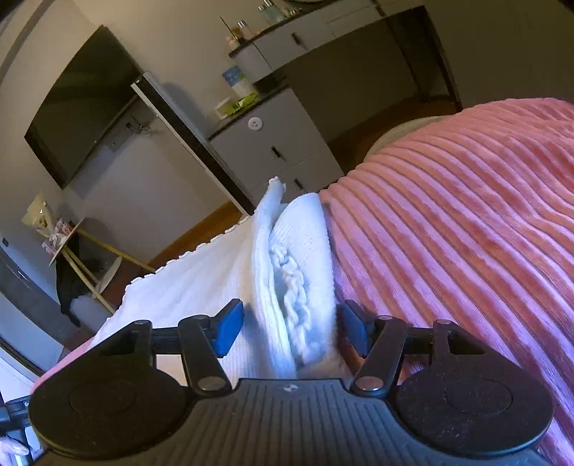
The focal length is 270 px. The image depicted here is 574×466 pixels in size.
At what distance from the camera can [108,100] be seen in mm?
1103

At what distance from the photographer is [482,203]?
13.3 cm

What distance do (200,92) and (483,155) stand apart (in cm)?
141.6

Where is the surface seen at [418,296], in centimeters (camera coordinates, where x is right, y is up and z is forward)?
(6.6, -2.7, 12.7)

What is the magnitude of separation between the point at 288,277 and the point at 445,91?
1583 millimetres

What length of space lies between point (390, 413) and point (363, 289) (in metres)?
0.11

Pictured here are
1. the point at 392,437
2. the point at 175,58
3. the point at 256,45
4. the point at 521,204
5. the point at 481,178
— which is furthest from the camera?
the point at 175,58

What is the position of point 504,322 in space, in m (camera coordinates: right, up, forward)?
(0.096, -0.035, 0.089)

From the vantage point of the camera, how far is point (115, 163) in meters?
1.41

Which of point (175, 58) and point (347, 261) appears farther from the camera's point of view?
point (175, 58)

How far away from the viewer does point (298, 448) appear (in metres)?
0.04

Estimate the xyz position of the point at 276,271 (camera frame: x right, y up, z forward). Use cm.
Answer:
(-0.9, -1.6, 16.3)

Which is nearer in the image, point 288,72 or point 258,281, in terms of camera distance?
point 258,281

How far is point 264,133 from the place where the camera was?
1.02 m

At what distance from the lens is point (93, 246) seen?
5.500ft

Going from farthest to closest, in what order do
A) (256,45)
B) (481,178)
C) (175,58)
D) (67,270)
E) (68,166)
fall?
(67,270), (68,166), (175,58), (256,45), (481,178)

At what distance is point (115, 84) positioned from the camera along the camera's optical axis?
3.476ft

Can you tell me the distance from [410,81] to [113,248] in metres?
2.27

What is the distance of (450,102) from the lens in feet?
3.85

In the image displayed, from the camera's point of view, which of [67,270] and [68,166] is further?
[67,270]

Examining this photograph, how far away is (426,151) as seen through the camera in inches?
7.39

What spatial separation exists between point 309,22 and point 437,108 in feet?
2.87

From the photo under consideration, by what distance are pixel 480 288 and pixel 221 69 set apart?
1.45 meters
